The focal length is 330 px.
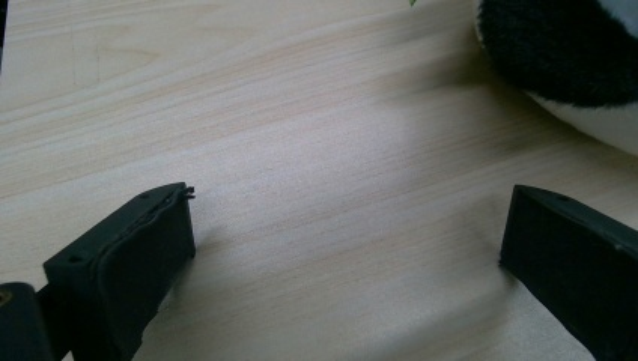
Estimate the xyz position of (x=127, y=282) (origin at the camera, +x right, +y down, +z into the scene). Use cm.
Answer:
(-3.7, 2.0, 6.3)

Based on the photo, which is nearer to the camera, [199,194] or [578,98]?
[578,98]

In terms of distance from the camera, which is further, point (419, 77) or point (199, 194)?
point (419, 77)

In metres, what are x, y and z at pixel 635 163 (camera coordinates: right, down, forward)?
(0.110, -0.006, 0.113)

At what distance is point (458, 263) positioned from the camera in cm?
9.8

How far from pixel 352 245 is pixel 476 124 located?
6.6 cm

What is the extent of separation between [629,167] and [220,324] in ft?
0.472

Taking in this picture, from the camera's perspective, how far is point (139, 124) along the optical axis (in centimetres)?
11.9

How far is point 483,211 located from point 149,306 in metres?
0.098

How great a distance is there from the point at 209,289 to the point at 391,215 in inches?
2.35

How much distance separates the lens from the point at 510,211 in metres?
0.083

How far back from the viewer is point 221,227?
4.05 inches

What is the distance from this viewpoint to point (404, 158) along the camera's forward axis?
0.114 meters

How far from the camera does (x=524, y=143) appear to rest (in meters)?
0.117

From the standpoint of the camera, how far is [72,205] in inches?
4.17

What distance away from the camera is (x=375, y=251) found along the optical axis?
0.328 ft

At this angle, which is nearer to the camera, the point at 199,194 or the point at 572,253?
the point at 572,253
